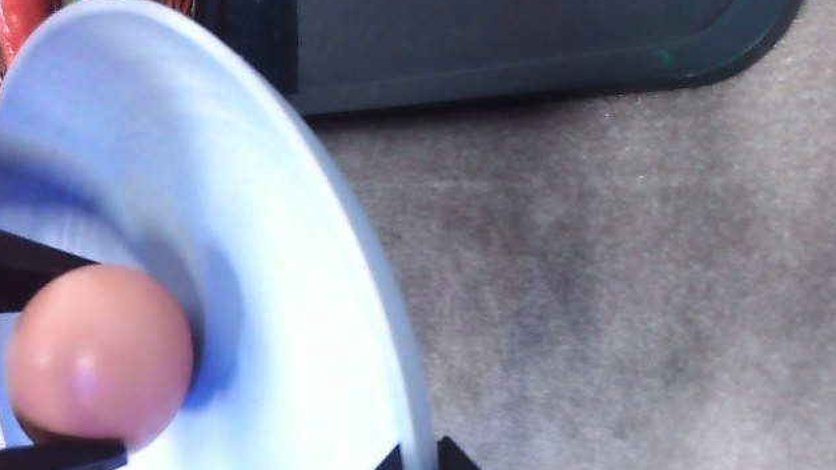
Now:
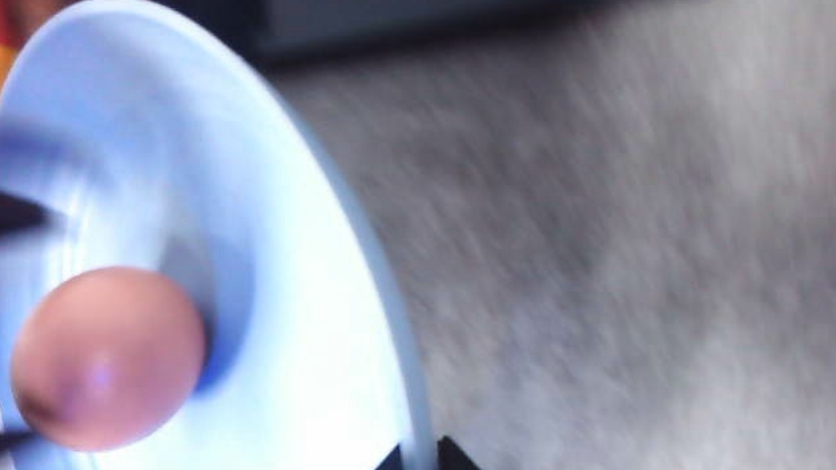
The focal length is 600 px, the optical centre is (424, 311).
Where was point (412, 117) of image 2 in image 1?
[429, 179]
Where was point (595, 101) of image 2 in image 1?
[598, 176]
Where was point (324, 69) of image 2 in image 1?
[349, 131]
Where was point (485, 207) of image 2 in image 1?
[493, 263]
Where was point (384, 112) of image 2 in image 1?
[403, 172]
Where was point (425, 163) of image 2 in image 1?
[439, 220]
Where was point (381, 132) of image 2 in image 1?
[399, 190]
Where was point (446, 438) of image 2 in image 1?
on the gripper
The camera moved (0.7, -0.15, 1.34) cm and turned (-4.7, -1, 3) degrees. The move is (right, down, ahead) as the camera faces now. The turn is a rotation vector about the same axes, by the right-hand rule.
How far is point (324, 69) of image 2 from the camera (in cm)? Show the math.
Match in image 1: (349, 131)
Lens distortion: small
Without the rotation = (349, 131) rotated by (4.7, 1, -3) degrees = (347, 80)
Parallax in x = 347 − 324 = 23 px
Pixels from centre = 347 − 424 = -77 px
Depth = (focal length × move right − pixels from centre × move ahead) ÷ parallax = (600 × 0.7 − (-77) × 1.34) ÷ 23 = (420 − (-103.18)) ÷ 23 = 523.18 ÷ 23 = 22.7 cm
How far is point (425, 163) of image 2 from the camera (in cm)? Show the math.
Match in image 1: (439, 220)
Lens distortion: small
Without the rotation = (439, 220) rotated by (4.7, 1, -3) degrees = (444, 168)
Parallax in x = 444 − 425 = 19 px
Pixels from centre = 444 − 424 = 20 px
Depth = (focal length × move right − pixels from centre × move ahead) ÷ parallax = (600 × 0.7 − 20 × 1.34) ÷ 19 = (420 − 26.8) ÷ 19 = 393.2 ÷ 19 = 20.7 cm
